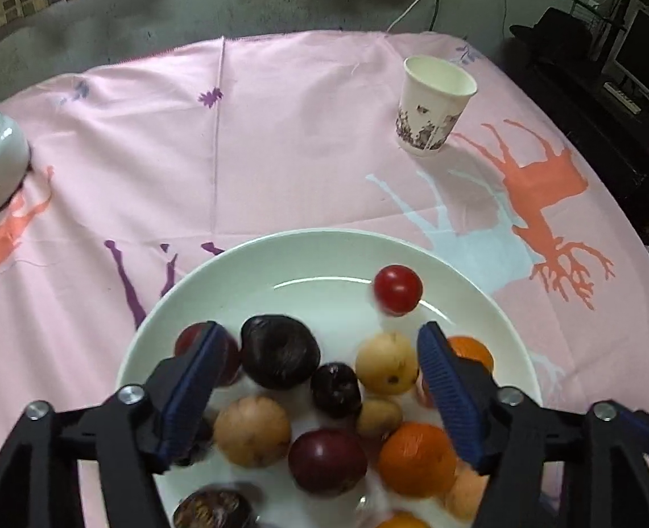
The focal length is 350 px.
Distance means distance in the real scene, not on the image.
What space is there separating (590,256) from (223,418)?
33.3 cm

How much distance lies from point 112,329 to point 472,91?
356mm

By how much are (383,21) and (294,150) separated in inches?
32.57

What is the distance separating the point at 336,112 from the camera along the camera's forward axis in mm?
353

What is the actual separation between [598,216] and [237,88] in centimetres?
43.3

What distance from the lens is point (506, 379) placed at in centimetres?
19.8

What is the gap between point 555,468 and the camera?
18.0cm

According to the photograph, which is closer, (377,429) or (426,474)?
(426,474)

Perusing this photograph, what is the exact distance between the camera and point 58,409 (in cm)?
17.7

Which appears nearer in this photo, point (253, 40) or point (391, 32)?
point (253, 40)

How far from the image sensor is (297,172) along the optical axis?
1.006ft

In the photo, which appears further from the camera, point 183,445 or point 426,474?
point 426,474

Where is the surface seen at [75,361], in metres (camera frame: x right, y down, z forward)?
(-0.175, 0.074, 0.196)

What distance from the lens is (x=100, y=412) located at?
6.6 cm

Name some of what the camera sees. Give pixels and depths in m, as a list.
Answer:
- white plate (184,306): 0.202 m
- paper cup (433,107): 0.276 m
- small red fruit (396,289): 0.211 m

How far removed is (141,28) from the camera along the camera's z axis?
69.1cm

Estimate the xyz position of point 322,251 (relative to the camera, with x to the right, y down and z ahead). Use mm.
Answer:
(-2, -8, 234)

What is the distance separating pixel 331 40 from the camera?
0.44 meters
